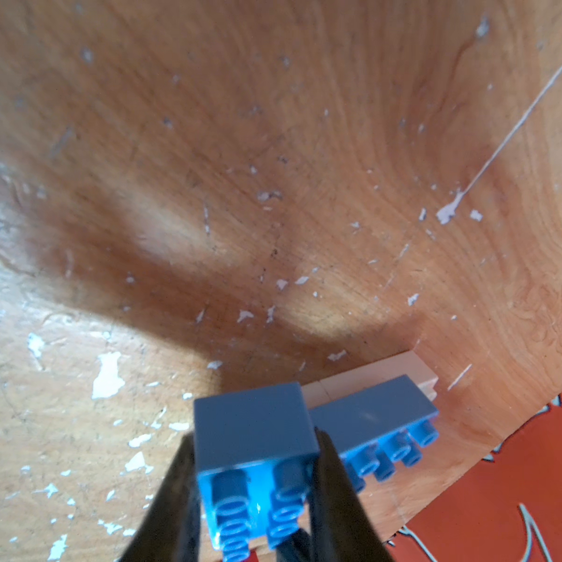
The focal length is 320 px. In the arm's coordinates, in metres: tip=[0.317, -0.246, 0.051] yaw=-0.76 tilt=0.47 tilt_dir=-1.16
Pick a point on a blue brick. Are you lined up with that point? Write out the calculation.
Blue brick: at (256, 441)
Going straight down, the gripper lands at: (244, 450)
Offset right in the image ≈ 0.002 m
Offset up in the image ≈ 0.014 m
Image right, in the arm's axes = (cos(yaw), sin(yaw)) = (cos(-0.76), sin(-0.76)) = (0.725, -0.689)
Image up, in the arm's axes = (-sin(yaw), cos(yaw)) = (0.689, 0.725)
Move = offset right * image right + offset up * image up = 0.002 * (0.725, -0.689) + 0.014 * (0.689, 0.725) = (0.011, 0.009) m
Target = tip + move = (0.317, -0.246) + (0.011, 0.009) = (0.328, -0.237) m
Length of the move = sqrt(0.011^2 + 0.009^2) = 0.014 m
Lined up (within 0.02 m)? 0.014 < 0.02, so yes
